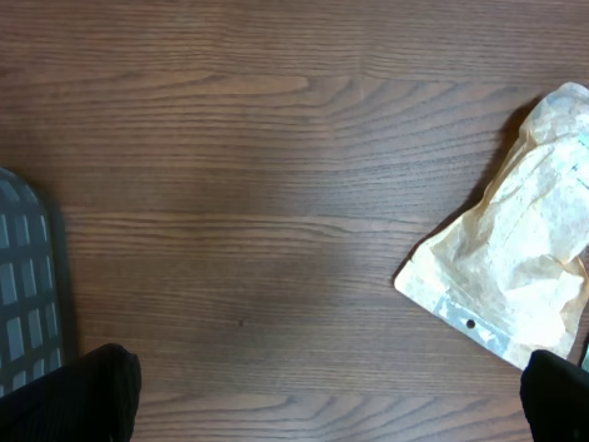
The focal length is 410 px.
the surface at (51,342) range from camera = 31.9 centimeters.
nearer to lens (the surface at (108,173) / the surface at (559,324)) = The surface at (559,324).
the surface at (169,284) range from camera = 37.2 centimeters.
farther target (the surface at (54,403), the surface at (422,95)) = The surface at (422,95).
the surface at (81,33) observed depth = 37.3 centimeters.
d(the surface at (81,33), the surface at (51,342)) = 26.3 centimeters.
